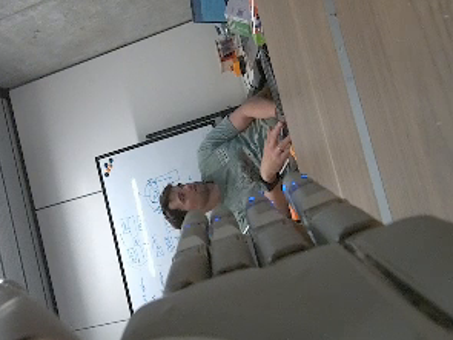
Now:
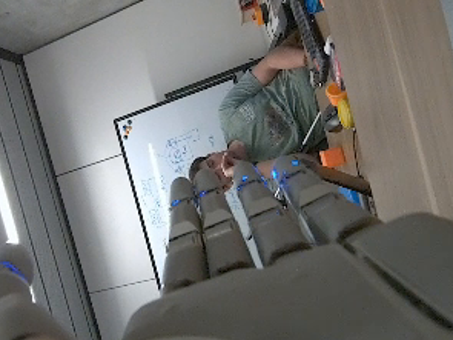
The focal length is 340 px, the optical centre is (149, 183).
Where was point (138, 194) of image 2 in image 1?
[117, 232]
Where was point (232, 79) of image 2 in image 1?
[211, 123]
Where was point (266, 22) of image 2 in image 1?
[243, 73]
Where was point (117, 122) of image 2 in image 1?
[98, 159]
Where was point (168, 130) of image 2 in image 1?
[148, 169]
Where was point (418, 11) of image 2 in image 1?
[334, 110]
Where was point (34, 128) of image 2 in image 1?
[16, 161]
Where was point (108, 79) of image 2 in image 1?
[92, 117]
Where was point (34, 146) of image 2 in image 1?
[14, 180]
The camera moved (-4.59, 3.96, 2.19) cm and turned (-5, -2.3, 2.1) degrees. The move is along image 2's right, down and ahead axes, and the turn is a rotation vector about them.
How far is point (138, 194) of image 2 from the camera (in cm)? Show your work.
In image 1: (117, 232)
Lens distortion: small
With the camera's turn undone = (117, 232) rotated by (5, 2.3, -2.1) degrees = (132, 203)
Disparity in y = 203 - 194 = 9 px, too small to triangulate
Depth by eye ≈ 221.6 cm
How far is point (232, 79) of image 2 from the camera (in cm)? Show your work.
In image 1: (211, 123)
Lens distortion: small, but non-square pixels can throw off triangulation
Depth by eye ≈ 203.5 cm
